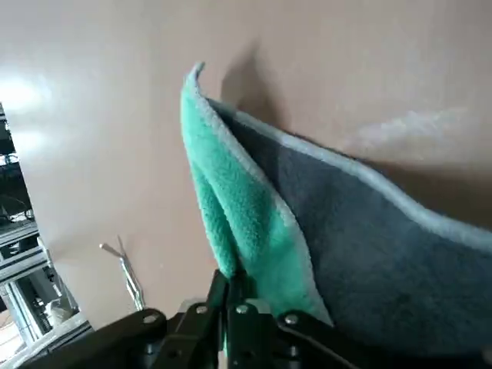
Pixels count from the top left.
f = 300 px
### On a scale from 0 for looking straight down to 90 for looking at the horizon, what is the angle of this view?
48 deg

